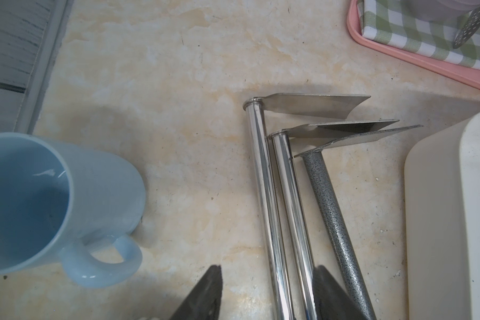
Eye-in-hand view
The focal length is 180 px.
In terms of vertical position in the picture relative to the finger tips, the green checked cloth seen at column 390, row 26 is further up.
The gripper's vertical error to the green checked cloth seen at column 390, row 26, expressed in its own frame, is 14.0 cm up.
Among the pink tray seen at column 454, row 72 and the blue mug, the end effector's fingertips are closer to the blue mug.
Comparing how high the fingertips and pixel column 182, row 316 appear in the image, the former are higher.
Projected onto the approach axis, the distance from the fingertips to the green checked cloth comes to 25.3 cm.
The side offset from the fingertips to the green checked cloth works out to 18.8 cm to the right.
